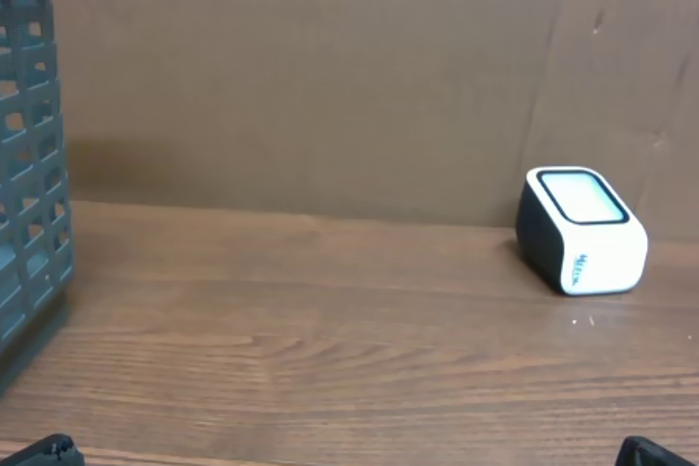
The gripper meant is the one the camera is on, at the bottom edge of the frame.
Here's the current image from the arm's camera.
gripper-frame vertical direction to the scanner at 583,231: down
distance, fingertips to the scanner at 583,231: 43.6 cm
